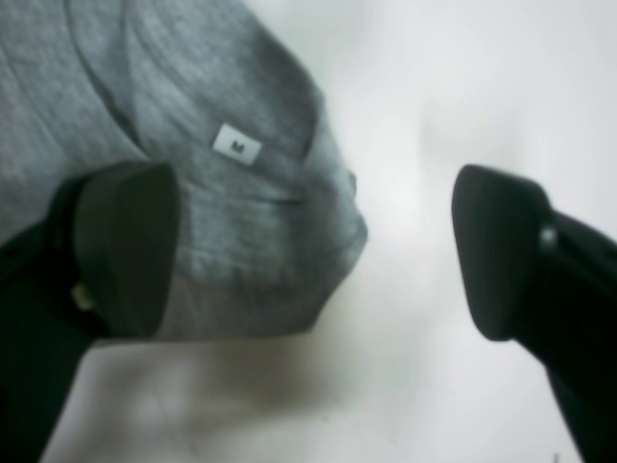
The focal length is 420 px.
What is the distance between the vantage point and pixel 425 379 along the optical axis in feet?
0.580

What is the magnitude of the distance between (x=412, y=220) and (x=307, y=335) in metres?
0.063

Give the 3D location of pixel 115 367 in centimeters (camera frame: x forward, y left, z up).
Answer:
(15.8, 7.2, -5.1)

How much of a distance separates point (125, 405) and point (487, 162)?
17.2cm

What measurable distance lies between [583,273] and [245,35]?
127mm

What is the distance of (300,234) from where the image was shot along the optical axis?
0.479 feet

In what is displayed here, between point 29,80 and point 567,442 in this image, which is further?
point 567,442

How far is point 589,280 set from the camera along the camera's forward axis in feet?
0.201

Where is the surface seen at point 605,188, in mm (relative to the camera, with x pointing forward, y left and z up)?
(180, -131, 19)

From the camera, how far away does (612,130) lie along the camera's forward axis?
177mm

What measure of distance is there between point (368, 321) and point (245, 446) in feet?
0.229

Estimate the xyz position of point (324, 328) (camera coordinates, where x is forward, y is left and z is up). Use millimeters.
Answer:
(168, -7, -38)

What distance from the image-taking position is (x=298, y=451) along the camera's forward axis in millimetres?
174

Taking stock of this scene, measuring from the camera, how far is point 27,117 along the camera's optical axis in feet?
0.450

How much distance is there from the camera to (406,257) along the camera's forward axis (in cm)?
17.0

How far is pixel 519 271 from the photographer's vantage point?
72 mm

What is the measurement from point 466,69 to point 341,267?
0.310 ft

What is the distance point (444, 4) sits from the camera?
6.36 inches

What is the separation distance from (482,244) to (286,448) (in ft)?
0.432

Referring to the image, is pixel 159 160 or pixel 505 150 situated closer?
pixel 159 160
